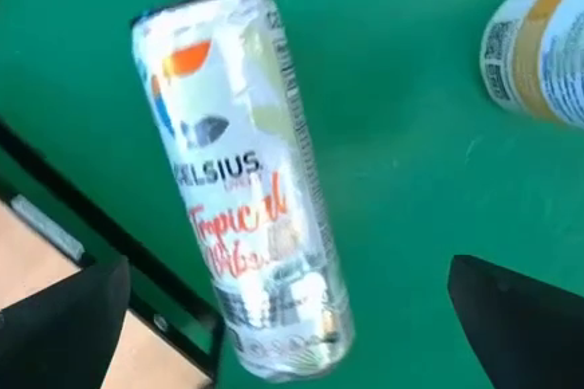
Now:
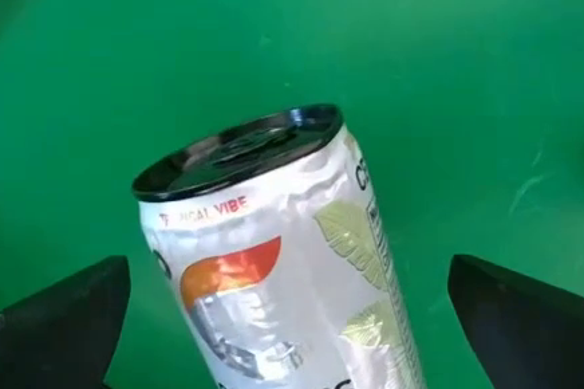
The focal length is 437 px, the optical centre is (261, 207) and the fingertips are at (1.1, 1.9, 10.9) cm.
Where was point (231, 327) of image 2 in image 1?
[178, 107]
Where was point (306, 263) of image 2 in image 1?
[226, 60]
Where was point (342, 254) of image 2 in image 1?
[253, 61]
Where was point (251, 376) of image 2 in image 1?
[190, 146]
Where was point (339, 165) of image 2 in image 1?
[253, 5]
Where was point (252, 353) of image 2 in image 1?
[191, 126]
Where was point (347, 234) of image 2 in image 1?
[256, 48]
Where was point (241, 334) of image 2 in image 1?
[184, 112]
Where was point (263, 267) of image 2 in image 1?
[199, 60]
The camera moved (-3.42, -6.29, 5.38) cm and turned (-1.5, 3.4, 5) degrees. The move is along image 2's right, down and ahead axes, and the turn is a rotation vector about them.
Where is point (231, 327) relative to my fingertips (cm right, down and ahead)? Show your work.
Match in image 1: (178, 107)
Lens distortion: small
Without the rotation = (178, 107) rotated by (1.5, -3.4, -5) degrees = (141, 102)
Shift in y = 102 - 327 = -225 px
Pixels from centre = 102 - 207 = -105 px
Depth = (focal length * move down - pixels from centre * move ahead) / shift = (437 * (-6.29) - (-105) * 5.38) / (-225) = (-2748.73 - (-564.9)) / (-225) = -2183.83 / (-225) = 9.7 cm
Right of the camera = (x - centre x) * depth / focal length = (231 - 261) * 9.7 / 437 = -0.7 cm
Down from the camera = (y - centre y) * depth / focal length = (327 - 207) * 9.7 / 437 = 2.7 cm
From the fingertips = (right, down, depth) - fingertips = (-0.7, 2.7, 9.7) - (1.1, 1.9, 10.9) = (-1.8, 0.8, -1.2) cm
Between the fingers? yes
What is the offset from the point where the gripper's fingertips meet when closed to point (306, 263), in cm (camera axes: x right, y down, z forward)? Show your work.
Match in image 1: (226, 60)
Lens distortion: small
Without the rotation = (226, 60) rotated by (1.5, -3.4, -5) degrees = (186, 51)
Shift in y = 51 - 263 = -212 px
Pixels from centre = 51 - 207 = -156 px
Depth = (focal length * move down - pixels from centre * move ahead) / shift = (437 * (-6.29) - (-156) * 5.38) / (-212) = (-2748.73 - (-839.28)) / (-212) = -1909.45 / (-212) = 9.0 cm
Right of the camera = (x - centre x) * depth / focal length = (306 - 261) * 9.0 / 437 = 0.9 cm
Down from the camera = (y - centre y) * depth / focal length = (263 - 207) * 9.0 / 437 = 1.2 cm
From the fingertips = (right, down, depth) - fingertips = (0.9, 1.2, 9.0) - (1.1, 1.9, 10.9) = (-0.2, -0.7, -1.9) cm
Between the fingers? maybe
